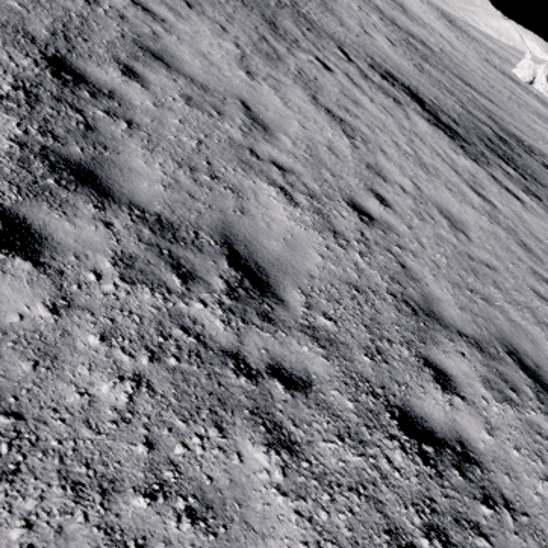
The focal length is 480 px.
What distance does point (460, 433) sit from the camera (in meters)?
4.45

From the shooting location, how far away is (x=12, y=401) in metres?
3.01

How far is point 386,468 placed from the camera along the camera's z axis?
147 inches

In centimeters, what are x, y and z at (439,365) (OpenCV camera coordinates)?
(190, 105, 522)

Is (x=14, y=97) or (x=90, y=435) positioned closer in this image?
(x=90, y=435)

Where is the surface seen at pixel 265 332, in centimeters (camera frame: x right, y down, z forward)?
(-5, 54, 442)

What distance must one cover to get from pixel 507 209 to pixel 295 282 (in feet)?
30.7

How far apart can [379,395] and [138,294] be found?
2.28 meters

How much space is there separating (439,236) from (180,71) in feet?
16.3

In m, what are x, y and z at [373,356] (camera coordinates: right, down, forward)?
(1.03, 0.86, 4.82)

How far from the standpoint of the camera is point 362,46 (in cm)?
2045

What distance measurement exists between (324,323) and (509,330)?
353 cm

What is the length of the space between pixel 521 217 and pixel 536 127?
26701mm

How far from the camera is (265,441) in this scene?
3477mm

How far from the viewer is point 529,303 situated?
7.95 m

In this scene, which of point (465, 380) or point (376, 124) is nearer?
point (465, 380)

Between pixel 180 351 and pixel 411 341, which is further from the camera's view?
pixel 411 341

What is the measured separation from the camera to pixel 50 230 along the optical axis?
168 inches

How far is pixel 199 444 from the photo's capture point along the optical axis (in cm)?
325

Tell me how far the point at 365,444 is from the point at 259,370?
42.4 inches

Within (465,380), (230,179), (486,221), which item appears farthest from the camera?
(486,221)

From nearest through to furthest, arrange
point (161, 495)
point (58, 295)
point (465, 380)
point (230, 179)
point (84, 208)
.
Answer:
point (161, 495), point (58, 295), point (84, 208), point (465, 380), point (230, 179)

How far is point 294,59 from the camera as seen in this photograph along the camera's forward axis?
42.0 ft
